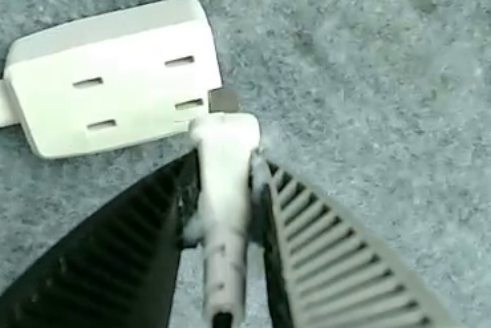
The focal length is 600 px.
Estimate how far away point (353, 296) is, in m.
0.088
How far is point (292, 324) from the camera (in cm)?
8.4
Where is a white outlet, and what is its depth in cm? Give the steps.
Location: (108, 76)
Edges: (87, 17), (118, 149)
Size in pixels = sqrt((118 - 87)^2 + (149 - 17)^2) = 136 px
Actual size ≈ 3.4 cm
Distance = focal length * actual size / size in pixels = 600 * 3.4 / 136 = 15.0 cm
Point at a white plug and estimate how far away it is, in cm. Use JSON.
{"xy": [226, 146], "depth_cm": 13.1}
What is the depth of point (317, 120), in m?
0.190
